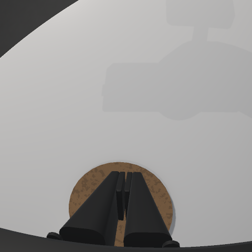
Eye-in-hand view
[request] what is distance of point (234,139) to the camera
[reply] 20.7 centimetres.
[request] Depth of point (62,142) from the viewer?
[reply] 21.7 centimetres.
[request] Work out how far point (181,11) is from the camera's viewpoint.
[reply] 21.4 centimetres.
